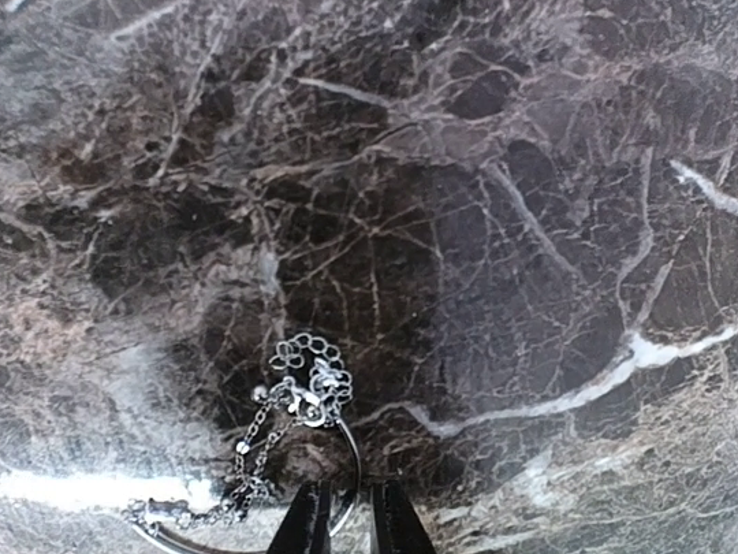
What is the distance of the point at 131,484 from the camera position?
0.301ft

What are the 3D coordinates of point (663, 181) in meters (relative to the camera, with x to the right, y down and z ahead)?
(0.070, -0.022, 0.095)

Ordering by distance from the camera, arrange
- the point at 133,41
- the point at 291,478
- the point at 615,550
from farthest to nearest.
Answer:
the point at 615,550, the point at 291,478, the point at 133,41

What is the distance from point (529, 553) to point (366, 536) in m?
0.049

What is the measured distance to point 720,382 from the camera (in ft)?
0.366

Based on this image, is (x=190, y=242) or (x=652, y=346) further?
(x=652, y=346)

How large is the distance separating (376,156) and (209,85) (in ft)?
0.112

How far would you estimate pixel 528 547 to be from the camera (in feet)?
0.366

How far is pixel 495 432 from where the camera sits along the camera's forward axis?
101 millimetres

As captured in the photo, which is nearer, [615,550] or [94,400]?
[94,400]

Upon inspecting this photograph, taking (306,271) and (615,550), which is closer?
(306,271)

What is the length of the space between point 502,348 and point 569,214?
3.2 centimetres

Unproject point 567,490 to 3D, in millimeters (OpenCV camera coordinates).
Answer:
(53, 57, 109)

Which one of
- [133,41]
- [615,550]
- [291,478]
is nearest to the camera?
[133,41]

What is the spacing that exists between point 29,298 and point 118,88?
4.7 centimetres

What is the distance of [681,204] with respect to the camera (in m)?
0.097

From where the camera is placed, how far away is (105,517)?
93 millimetres

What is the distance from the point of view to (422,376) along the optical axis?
0.095 meters

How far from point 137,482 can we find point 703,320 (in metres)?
0.149

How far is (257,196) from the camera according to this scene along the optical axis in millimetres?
84

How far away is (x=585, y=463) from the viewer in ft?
0.354

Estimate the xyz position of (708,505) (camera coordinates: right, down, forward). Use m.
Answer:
(0.122, 0.082, 0.124)

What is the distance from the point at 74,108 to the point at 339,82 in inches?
2.06
